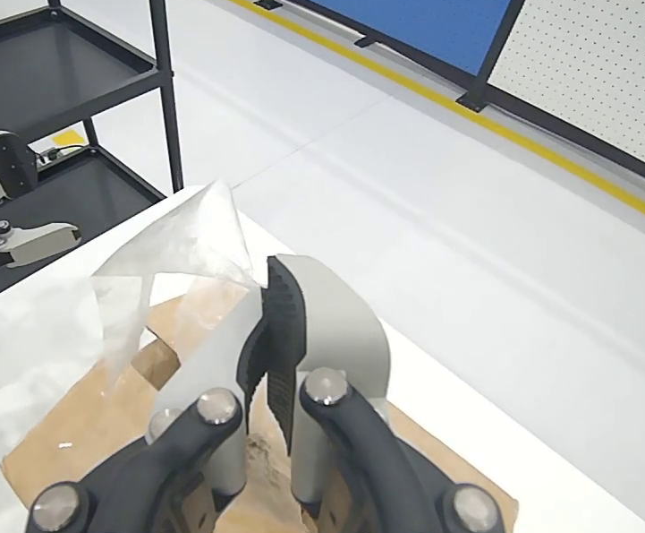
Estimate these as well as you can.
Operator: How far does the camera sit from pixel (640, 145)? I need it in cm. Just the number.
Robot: 198.6
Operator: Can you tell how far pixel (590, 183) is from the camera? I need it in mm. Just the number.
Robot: 2014
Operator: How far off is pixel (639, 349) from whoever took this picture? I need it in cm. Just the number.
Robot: 146.2
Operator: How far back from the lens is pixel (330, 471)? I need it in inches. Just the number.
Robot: 3.3
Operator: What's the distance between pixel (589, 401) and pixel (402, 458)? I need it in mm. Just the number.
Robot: 1499
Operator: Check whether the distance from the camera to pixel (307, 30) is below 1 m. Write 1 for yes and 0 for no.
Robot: 0
